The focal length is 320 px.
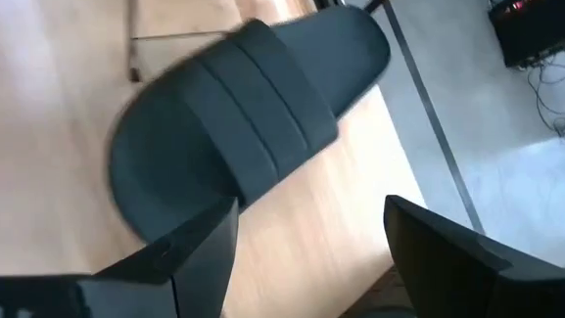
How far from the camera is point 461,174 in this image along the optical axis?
180.6 cm

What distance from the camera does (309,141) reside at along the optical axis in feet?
0.575

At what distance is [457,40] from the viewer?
2083 millimetres

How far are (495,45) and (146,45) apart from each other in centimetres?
275.8

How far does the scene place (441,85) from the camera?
6.232ft

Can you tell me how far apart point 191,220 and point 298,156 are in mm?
96

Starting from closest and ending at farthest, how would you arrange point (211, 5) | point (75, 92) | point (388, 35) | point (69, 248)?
point (69, 248), point (75, 92), point (211, 5), point (388, 35)

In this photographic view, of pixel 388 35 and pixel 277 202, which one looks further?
pixel 388 35

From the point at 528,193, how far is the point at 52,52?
258.2 cm

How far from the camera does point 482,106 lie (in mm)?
2035

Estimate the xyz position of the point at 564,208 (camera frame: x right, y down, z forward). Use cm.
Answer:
(200.0, 35.4, 221.0)

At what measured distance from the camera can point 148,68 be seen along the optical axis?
0.205 m

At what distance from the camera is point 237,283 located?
0.196 meters

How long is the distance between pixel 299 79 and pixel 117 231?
159mm

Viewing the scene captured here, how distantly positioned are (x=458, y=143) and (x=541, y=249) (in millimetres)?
917

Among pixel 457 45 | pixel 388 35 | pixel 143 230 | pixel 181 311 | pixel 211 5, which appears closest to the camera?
pixel 181 311

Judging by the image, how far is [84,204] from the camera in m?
0.212

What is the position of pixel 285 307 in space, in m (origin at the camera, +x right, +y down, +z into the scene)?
(0.002, 0.096, 0.205)

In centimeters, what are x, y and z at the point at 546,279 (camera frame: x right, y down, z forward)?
(4.1, 1.9, 4.8)

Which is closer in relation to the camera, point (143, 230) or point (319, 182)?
point (143, 230)

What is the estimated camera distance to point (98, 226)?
0.212 m

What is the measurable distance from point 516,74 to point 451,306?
9.417 feet

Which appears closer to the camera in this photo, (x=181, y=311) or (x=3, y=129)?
(x=181, y=311)
